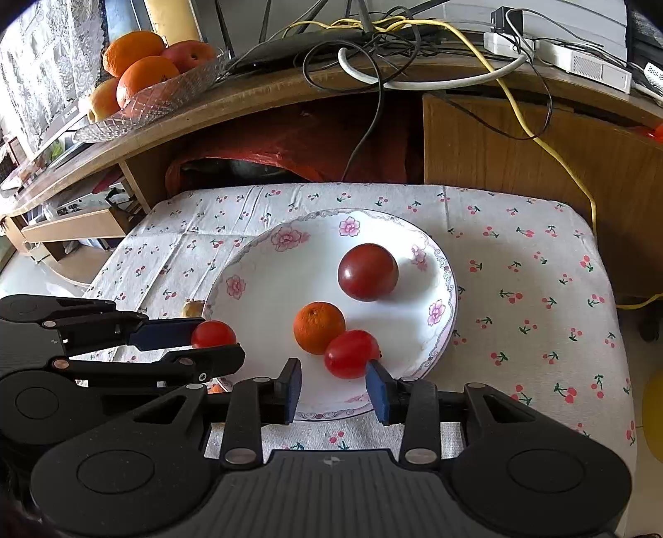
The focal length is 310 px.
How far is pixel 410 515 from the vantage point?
0.127 feet

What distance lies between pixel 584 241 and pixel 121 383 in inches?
13.94

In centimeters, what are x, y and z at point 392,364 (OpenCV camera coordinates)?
(3.7, 4.6, 18.7)

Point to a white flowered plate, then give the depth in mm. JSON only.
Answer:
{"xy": [265, 298], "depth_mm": 248}

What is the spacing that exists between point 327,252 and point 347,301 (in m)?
0.054

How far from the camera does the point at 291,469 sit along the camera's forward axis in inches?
2.01

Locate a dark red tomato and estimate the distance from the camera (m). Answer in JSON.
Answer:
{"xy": [368, 271], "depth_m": 0.206}

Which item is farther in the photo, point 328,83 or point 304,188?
point 304,188

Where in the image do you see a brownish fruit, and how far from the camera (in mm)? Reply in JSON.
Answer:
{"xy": [193, 308], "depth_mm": 241}

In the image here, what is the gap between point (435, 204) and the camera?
0.280m

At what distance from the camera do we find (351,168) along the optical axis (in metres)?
0.378

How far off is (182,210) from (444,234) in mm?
340

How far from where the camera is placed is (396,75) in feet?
0.674

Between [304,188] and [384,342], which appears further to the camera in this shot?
[304,188]

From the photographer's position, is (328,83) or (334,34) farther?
(334,34)

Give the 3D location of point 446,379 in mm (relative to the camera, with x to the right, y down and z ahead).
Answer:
(74, 57, 184)

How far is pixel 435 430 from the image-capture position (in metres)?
0.064

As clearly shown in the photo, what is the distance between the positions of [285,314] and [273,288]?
30 millimetres

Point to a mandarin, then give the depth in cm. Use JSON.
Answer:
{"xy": [319, 328], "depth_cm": 19.2}

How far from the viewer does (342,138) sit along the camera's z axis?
0.379 metres

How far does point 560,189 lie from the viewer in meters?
0.245
